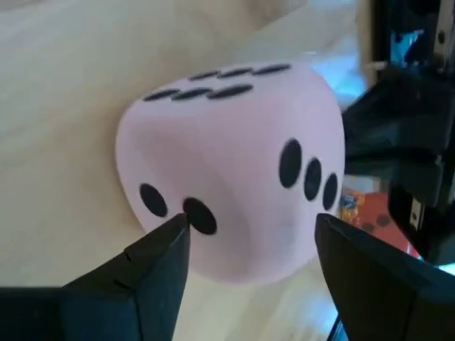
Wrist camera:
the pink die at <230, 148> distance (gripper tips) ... 31 millimetres
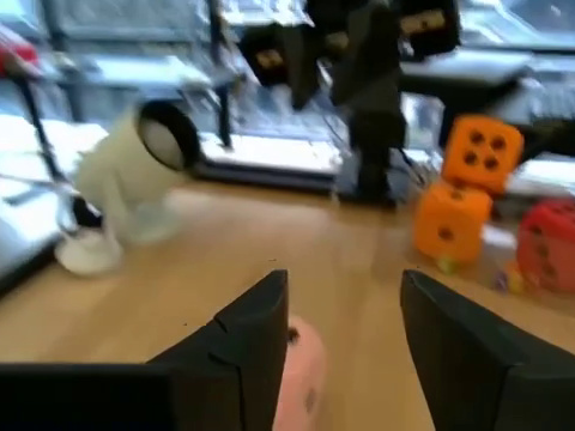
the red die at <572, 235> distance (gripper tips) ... 415 millimetres
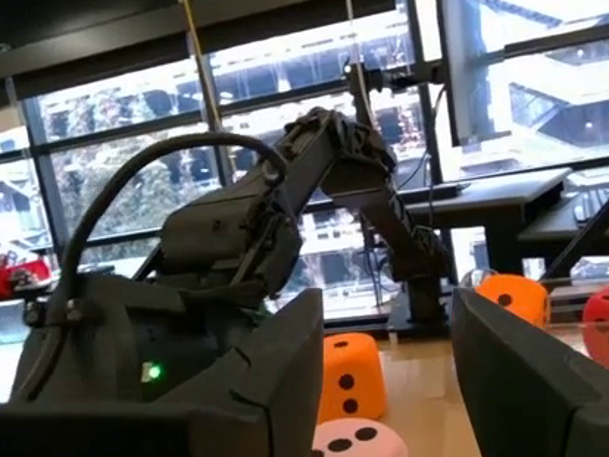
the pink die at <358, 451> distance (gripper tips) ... 264 millimetres
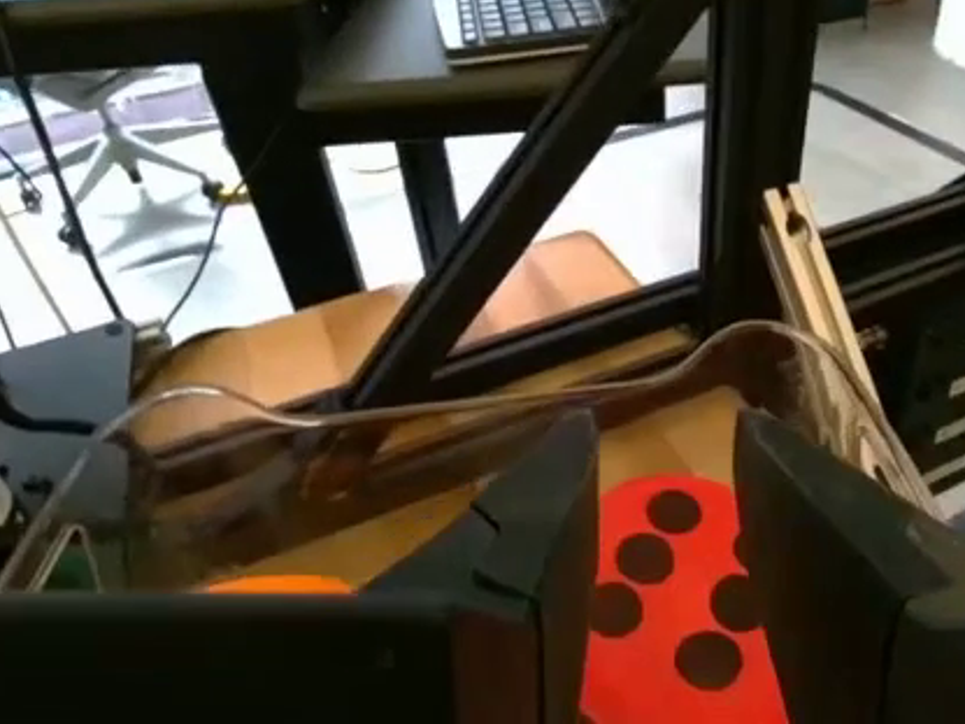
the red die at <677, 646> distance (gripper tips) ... 119 millimetres
